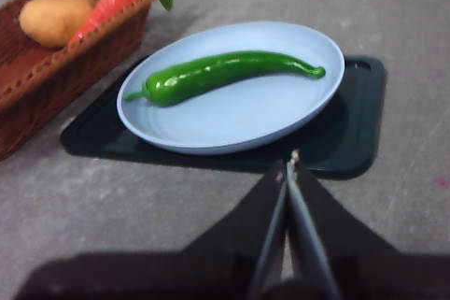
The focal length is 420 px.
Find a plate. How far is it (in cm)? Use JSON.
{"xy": [247, 114], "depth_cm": 35.5}
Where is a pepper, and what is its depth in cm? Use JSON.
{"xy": [171, 86], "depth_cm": 36.7}
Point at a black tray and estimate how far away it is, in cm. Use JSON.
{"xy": [337, 143], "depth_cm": 31.6}
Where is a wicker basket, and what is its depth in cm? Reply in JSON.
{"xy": [32, 79], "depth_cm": 33.8}
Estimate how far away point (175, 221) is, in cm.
27.7
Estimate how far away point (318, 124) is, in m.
0.34
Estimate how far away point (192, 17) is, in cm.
57.3
